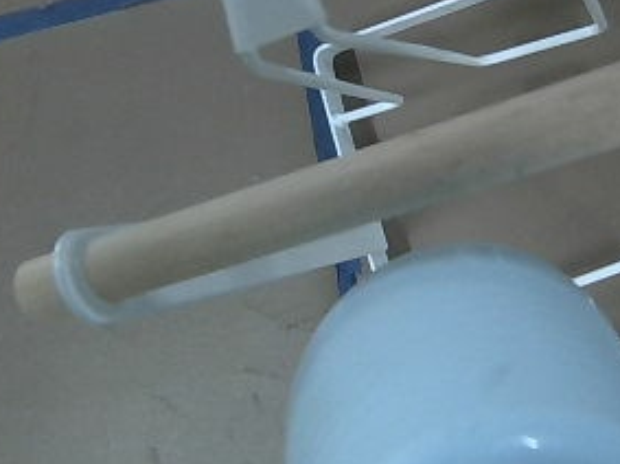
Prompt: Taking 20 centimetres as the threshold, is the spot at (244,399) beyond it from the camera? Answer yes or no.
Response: Yes

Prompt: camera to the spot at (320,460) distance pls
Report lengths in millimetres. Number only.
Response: 146

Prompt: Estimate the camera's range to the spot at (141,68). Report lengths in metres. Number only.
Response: 0.407

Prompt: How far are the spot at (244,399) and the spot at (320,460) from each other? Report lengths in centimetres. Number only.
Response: 25.3

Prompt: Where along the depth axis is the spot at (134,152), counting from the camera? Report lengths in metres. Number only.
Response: 0.410

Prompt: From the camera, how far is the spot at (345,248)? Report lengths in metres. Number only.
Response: 0.326

